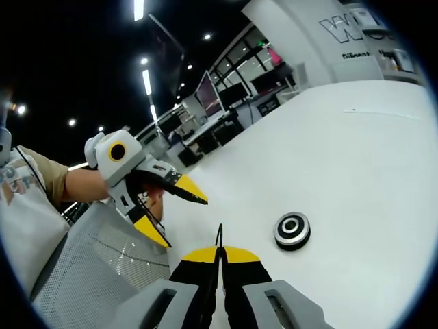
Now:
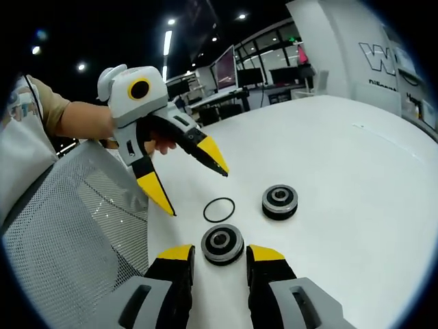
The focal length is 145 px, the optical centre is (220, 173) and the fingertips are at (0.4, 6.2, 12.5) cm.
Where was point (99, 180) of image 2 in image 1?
[115, 238]
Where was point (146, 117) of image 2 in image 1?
[131, 173]
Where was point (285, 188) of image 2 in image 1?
[294, 216]
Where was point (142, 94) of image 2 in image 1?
[120, 155]
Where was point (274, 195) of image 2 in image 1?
[285, 227]
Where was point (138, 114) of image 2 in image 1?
[123, 172]
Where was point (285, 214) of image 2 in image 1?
[299, 243]
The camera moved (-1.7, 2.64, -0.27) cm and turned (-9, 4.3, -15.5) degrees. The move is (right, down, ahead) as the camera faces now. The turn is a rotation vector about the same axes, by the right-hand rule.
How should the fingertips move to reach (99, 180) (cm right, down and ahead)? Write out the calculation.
Same point in image 1: (115, 238)
Lens distortion: too large to triangulate
Depth by eye ≈ 19.7 cm
Right of the camera ≈ -22.2 cm
Down from the camera ≈ 1.2 cm
From the fingertips = (right, down, depth) - fingertips = (-22.2, 1.2, 19.7) - (0.4, 6.2, 12.5) = (-22.6, -5.0, 7.2) cm
Between the fingers? no
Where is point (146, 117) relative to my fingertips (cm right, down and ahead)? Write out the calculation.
Same point in image 1: (131, 173)
Lens distortion: too large to triangulate
Depth by eye ≈ 17.1 cm
Right of the camera ≈ -10.4 cm
Down from the camera ≈ -7.8 cm
From the fingertips = (right, down, depth) - fingertips = (-10.4, -7.8, 17.1) - (0.4, 6.2, 12.5) = (-10.8, -14.0, 4.6) cm
Between the fingers? no
